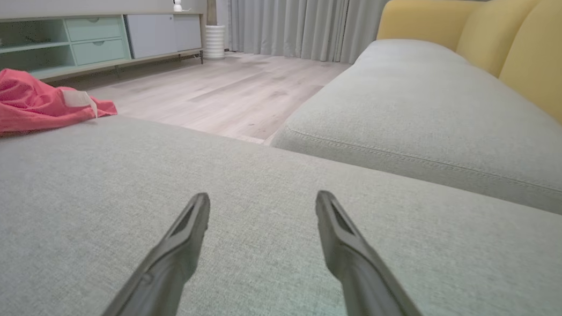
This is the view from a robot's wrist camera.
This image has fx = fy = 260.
1. What is the true 3D distance from the spot at pixel column 205, row 265 to the spot at pixel column 67, row 281? Report lengths in mm. Number only.
75
2. From the camera's viewpoint, is the spot at pixel column 279, row 145 closer in than the spot at pixel column 205, row 265? (Y/N)
N
3. Which one is closer to the lens, the spot at pixel column 168, row 74 or the spot at pixel column 67, row 281, in this image?
spot at pixel column 67, row 281
4. From the camera, how far is the spot at pixel column 74, row 168? Report lengths in mm. Number only.
231
